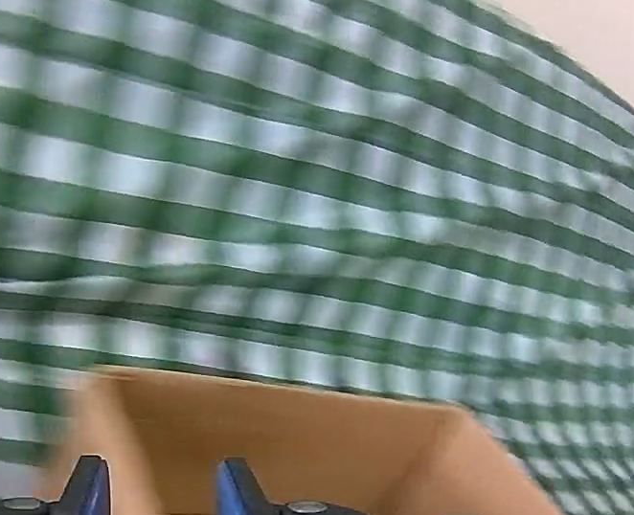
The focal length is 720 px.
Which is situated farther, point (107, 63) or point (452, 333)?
point (452, 333)

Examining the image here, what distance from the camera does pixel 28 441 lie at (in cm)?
43.5

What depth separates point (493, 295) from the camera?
0.825m

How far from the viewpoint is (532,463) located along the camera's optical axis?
78.0cm

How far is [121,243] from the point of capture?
1.785 ft

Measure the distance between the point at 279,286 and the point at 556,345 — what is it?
450 millimetres

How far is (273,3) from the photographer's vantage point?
1.942 ft

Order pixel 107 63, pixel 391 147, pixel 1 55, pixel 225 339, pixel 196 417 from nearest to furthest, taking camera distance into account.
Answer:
pixel 196 417, pixel 1 55, pixel 107 63, pixel 225 339, pixel 391 147

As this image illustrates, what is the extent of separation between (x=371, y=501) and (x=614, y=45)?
0.887 m

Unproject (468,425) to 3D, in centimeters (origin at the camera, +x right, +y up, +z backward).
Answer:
(10.9, -11.4, -48.2)

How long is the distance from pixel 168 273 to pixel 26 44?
8.33 inches

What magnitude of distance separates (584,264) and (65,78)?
27.89 inches

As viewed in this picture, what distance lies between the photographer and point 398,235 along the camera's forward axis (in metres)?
0.689

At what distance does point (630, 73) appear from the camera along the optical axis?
110.3cm

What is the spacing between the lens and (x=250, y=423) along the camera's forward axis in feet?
1.298

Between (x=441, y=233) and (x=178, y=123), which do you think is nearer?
(x=178, y=123)

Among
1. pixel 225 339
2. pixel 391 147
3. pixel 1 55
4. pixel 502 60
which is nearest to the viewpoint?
pixel 1 55

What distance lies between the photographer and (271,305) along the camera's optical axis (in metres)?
0.652

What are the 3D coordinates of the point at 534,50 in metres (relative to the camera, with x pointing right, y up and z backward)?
(0.272, 0.249, -0.814)

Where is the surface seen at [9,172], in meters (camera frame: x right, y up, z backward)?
(-0.219, 0.064, -0.476)

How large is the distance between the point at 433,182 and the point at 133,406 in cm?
46.1

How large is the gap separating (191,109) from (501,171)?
0.380 meters
